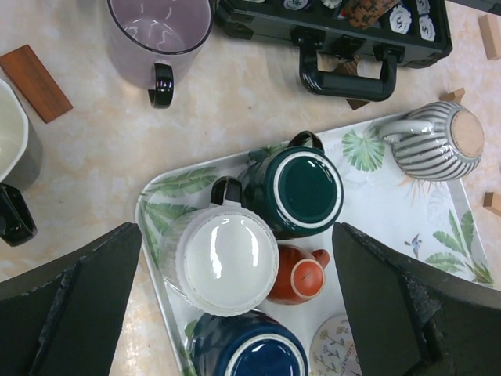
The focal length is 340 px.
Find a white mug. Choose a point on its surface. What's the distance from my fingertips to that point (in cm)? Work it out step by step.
Where the fingertips would meet: pixel (234, 232), depth ≈ 14.9 cm
White mug: pixel (218, 247), depth ≈ 25.5 cm
Ahead = object depth - fingertip depth = 25.5 - 14.9 = 10.6 cm
Right of the fingertips ≈ -1.2 cm
Down from the fingertips ≈ 2.5 cm
Distance = √(ahead² + right² + down²) = √(10.6² + (-1.2)² + 2.5²) = 11.0 cm
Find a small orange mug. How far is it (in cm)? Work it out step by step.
Location: (301, 278)
Edges: (292, 304), (304, 250)
Apparent size = √((304 - 292)² + (304 - 250)²) = 55 px
Actual size ≈ 5.3 cm
Distance = focal length · actual size / apparent size = 340 · 5.3 / 55 = 32.8 cm
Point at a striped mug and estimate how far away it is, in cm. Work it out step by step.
Location: (435, 139)
Edges: (420, 108), (451, 179)
Apparent size = √((451 - 420)² + (179 - 108)²) = 77 px
Actual size ≈ 9.6 cm
Distance = focal length · actual size / apparent size = 340 · 9.6 / 77 = 42.4 cm
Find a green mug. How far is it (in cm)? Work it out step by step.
Location: (292, 183)
Edges: (270, 155), (320, 232)
Apparent size = √((320 - 270)² + (232 - 155)²) = 92 px
Actual size ≈ 8.1 cm
Distance = focal length · actual size / apparent size = 340 · 8.1 / 92 = 29.9 cm
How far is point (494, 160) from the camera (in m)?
0.54
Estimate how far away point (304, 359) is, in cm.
27.9
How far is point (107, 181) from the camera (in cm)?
32.9
